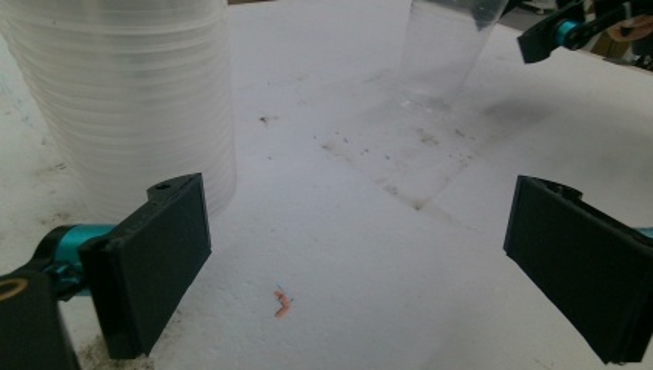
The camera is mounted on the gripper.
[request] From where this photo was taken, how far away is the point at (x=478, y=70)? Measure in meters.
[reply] 0.371 meters
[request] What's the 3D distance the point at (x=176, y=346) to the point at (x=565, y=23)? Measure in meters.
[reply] 0.281 meters
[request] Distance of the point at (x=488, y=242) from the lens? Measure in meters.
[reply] 0.173 meters
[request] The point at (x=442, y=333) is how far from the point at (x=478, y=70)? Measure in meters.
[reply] 0.327 meters
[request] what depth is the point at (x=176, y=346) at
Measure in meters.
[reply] 0.116 meters
